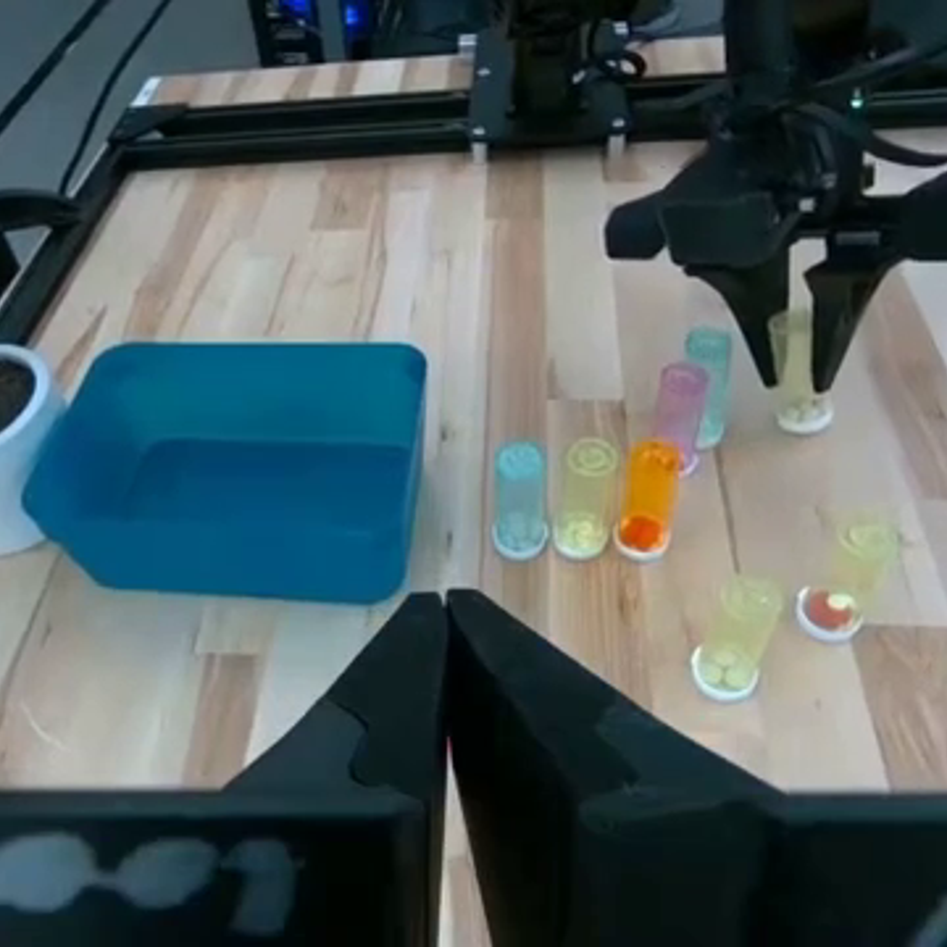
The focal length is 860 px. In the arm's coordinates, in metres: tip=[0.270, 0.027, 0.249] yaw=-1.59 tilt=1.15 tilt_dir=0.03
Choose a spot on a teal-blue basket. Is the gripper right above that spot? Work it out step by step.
Teal-blue basket: pixel (224, 482)
Spot straight below the gripper: below the image
Error right in the image ≈ -0.120 m
Error up in the image ≈ 0.279 m
Image right, in the arm's axes = (cos(yaw), sin(yaw)) = (cos(-1.59), sin(-1.59)) = (-0.019, -1.000)
Image up, in the arm's axes = (-sin(yaw), cos(yaw)) = (1.000, -0.019)
Move = error right × image right + error up × image up = -0.120 × (-0.019, -1.000) + 0.279 × (1.000, -0.019) = (0.281, 0.115) m
Goal = tip + move = (0.270, 0.027) + (0.281, 0.115) = (0.551, 0.142) m
Length of the move = √(0.281² + 0.115²) = 0.304 m
Lined up (within 0.02 m)? 0.304 ≥ 0.02, so no
